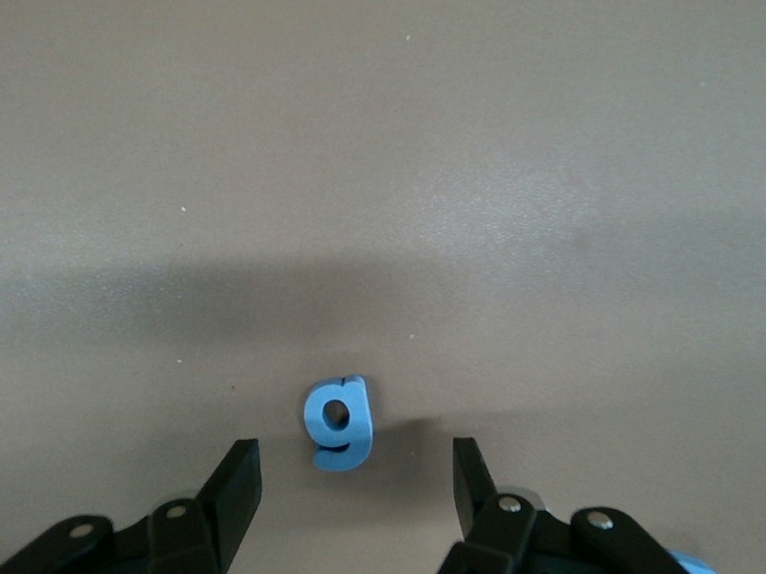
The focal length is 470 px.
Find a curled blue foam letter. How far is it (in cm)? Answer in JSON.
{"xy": [344, 441], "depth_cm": 17.1}
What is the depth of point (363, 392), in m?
0.17
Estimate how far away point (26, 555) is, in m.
0.10
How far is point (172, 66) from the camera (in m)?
0.17
